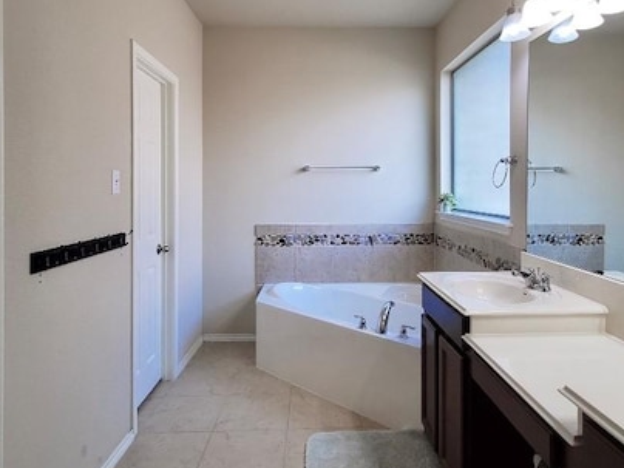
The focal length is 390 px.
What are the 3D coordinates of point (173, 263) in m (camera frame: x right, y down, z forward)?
(-0.95, 0.18, 2.88)

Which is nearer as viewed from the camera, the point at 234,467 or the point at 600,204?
the point at 600,204

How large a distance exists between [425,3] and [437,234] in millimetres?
1815

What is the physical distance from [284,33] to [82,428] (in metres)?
2.99

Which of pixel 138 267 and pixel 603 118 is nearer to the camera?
pixel 603 118

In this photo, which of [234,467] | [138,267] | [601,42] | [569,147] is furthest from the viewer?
[138,267]

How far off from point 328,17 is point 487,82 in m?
1.37

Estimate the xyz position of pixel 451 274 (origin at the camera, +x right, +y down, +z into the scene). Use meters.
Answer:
(0.72, 0.19, 1.99)

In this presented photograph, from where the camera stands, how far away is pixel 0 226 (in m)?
1.26

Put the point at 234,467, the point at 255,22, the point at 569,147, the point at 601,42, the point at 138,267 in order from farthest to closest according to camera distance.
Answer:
the point at 255,22 → the point at 138,267 → the point at 234,467 → the point at 569,147 → the point at 601,42

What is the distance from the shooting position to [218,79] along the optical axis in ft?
10.9

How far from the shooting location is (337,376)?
2588 millimetres

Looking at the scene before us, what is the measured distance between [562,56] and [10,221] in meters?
2.15

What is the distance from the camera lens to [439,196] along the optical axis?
128 inches

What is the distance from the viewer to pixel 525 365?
115 cm

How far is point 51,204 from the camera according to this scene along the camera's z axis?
1.50m

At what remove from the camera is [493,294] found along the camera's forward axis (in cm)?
186

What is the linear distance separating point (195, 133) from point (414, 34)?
2.04m

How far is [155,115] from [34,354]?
5.48ft

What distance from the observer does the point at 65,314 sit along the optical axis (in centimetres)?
162

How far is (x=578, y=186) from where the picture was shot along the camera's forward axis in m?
1.54

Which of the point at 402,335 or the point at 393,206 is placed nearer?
the point at 402,335

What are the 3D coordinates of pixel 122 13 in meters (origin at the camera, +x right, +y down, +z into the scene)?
(-0.94, -1.12, 1.95)
